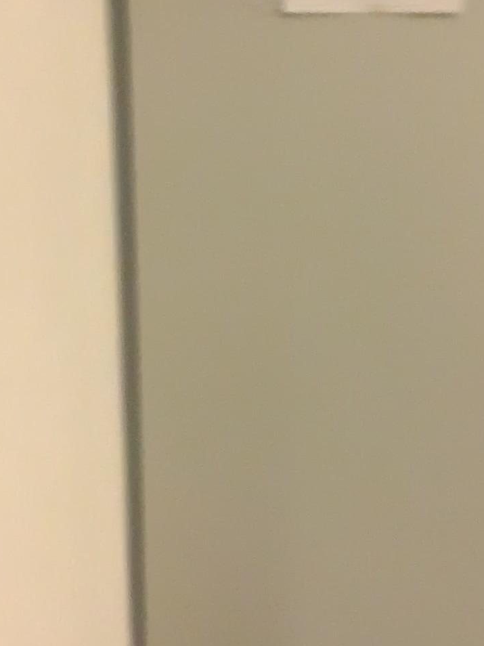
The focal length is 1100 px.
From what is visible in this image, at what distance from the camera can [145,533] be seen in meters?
2.14

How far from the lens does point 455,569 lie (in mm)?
2065

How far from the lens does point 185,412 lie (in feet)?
6.74

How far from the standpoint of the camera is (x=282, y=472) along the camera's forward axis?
2.06 meters

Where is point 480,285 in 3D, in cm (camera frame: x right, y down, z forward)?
(42, -7, 191)

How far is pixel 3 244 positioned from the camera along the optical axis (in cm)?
156

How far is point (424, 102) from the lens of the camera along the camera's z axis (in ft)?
6.04

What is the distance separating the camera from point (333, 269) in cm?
194

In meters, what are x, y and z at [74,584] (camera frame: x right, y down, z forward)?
(-0.30, 0.46, 1.96)

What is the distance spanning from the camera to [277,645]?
85.0 inches

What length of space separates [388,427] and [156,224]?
0.56 meters

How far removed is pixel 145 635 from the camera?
2.20 m

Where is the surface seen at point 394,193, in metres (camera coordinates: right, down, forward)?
(0.26, -0.22, 1.89)
